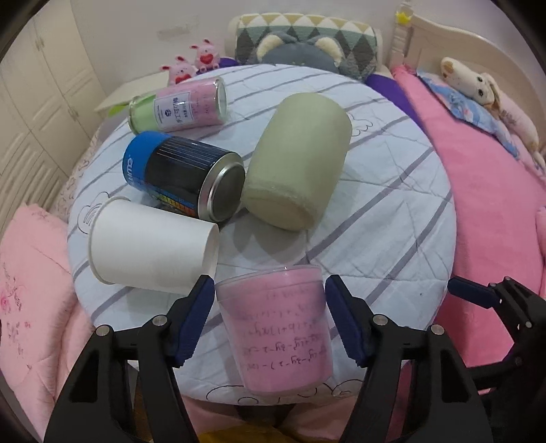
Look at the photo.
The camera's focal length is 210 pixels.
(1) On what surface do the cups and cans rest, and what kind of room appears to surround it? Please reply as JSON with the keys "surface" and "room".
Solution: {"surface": "round white table with grey stripes", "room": "bedroom"}
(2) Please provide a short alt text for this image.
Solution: Black gripper at a pink cup on a round table with other cups and cans.
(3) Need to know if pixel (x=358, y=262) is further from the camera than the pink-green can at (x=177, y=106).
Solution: no
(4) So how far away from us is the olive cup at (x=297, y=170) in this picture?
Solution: around 0.132 m
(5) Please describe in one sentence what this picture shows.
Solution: A black gripper is positioned around a pink cup on a round, pale striped table that also holds a white cup, a pale green cup and two cans, with beds and soft toys in the background.
